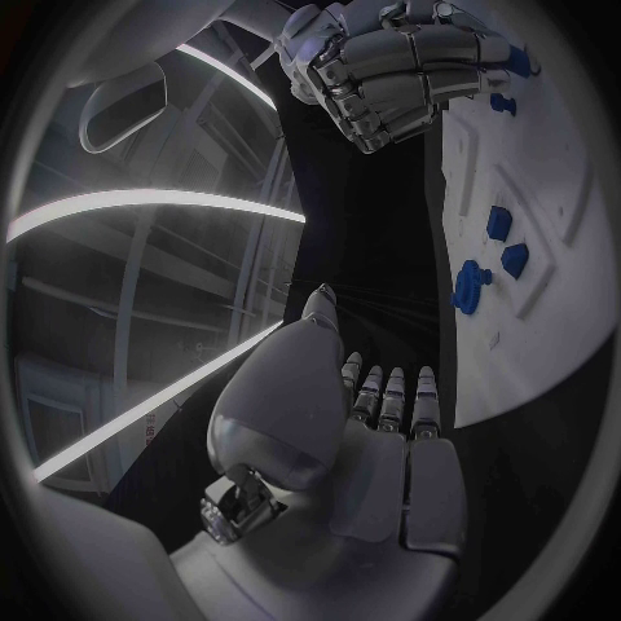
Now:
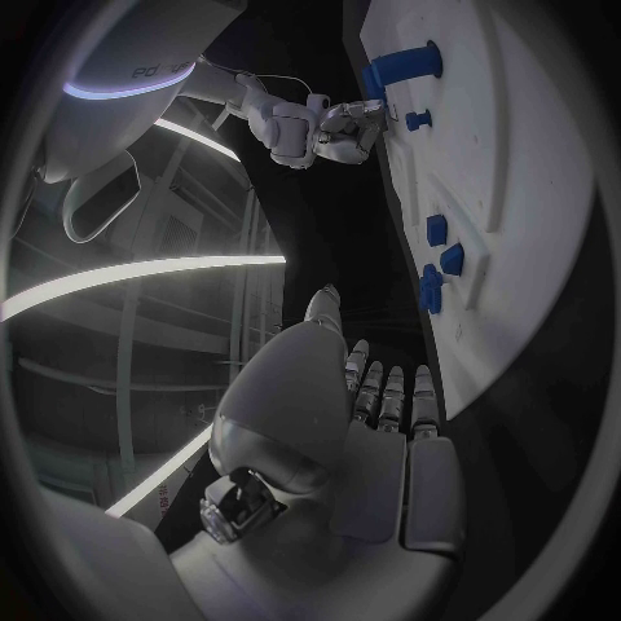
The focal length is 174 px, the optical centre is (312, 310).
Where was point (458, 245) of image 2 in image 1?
[523, 245]
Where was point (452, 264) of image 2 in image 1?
[514, 263]
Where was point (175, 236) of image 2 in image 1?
[196, 170]
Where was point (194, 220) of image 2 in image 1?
[218, 159]
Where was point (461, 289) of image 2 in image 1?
[514, 293]
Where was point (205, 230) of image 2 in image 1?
[226, 171]
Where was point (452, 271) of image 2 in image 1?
[512, 270]
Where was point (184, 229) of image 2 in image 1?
[206, 166]
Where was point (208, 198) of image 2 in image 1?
[235, 139]
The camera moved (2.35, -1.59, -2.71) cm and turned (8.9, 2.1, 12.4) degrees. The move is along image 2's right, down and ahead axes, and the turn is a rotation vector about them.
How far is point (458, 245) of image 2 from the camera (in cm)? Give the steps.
Match in image 1: (523, 245)
Lens distortion: too large to triangulate
Depth ~ 10.4 cm
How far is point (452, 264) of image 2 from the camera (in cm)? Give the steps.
Match in image 1: (514, 263)
Lens distortion: too large to triangulate
Depth ~ 11.0 cm
